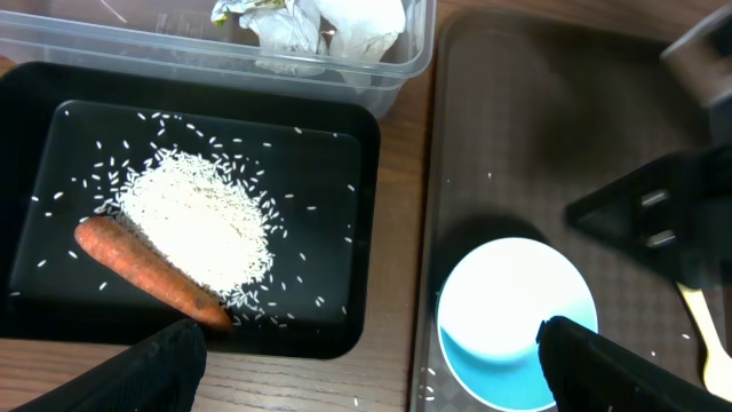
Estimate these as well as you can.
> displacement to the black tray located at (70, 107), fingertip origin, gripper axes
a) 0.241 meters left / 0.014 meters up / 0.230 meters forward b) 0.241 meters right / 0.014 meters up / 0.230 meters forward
a
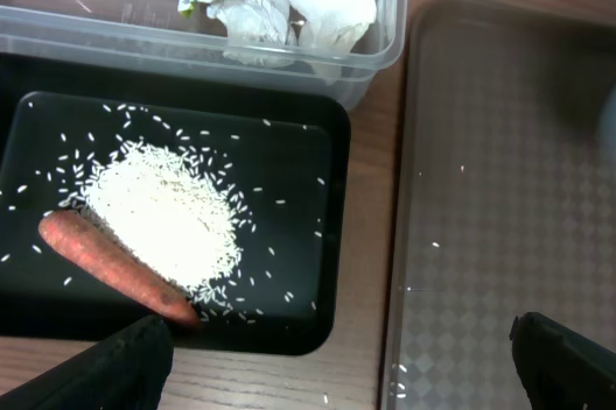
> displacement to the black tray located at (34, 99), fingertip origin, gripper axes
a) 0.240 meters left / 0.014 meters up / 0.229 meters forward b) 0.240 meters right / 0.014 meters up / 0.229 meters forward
a
